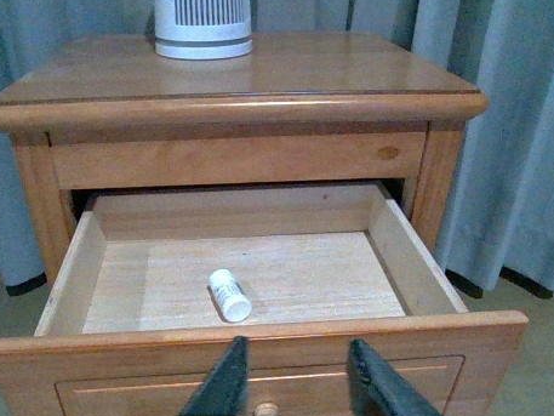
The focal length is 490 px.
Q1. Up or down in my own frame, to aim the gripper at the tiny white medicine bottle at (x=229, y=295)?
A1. down

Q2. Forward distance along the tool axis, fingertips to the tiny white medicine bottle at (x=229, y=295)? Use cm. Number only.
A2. 30.7

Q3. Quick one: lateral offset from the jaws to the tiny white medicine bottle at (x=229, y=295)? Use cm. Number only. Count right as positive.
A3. -3.0

